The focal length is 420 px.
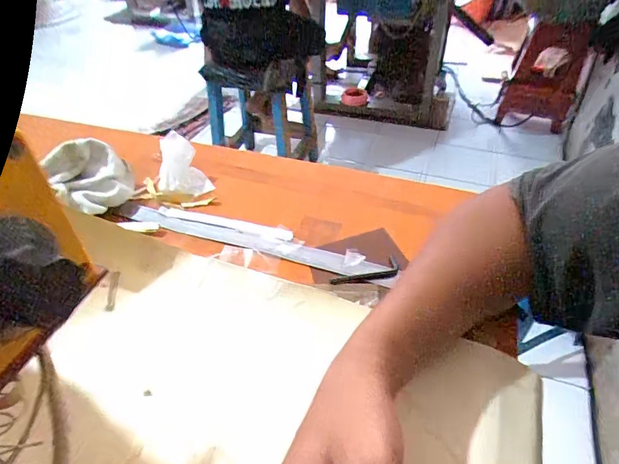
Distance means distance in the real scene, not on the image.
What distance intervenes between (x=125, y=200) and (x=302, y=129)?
1585 mm

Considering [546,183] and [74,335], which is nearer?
[546,183]

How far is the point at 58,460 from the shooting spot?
9.04 inches

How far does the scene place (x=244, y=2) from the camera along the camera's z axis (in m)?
1.34

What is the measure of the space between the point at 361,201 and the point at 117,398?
0.33 metres

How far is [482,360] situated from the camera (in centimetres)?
35.5

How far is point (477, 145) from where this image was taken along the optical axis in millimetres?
2084

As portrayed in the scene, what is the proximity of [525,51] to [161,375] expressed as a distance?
93.68 inches

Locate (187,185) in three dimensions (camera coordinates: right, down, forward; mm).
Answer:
(-156, -60, 539)

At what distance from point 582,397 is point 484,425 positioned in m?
1.09

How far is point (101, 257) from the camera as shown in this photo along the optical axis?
1.317 ft

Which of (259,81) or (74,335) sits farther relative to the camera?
(259,81)

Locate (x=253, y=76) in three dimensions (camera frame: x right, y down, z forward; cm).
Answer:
(-22.2, -61.6, 166.6)

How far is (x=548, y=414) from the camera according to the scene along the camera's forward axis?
115.0 cm

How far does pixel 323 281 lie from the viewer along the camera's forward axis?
16.88 inches

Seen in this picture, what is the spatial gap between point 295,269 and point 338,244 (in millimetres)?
56

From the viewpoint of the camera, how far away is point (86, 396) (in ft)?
1.12

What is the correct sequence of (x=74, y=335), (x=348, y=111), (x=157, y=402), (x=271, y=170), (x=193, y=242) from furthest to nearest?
(x=348, y=111) → (x=271, y=170) → (x=193, y=242) → (x=74, y=335) → (x=157, y=402)

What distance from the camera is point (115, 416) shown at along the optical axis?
1.088 feet

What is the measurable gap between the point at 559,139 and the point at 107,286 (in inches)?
84.63

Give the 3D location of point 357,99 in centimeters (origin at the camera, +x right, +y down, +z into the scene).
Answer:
(25.1, -70.0, 222.1)

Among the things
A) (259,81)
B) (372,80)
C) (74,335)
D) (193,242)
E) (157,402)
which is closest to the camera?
(157,402)

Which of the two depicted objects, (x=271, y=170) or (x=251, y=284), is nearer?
(x=251, y=284)
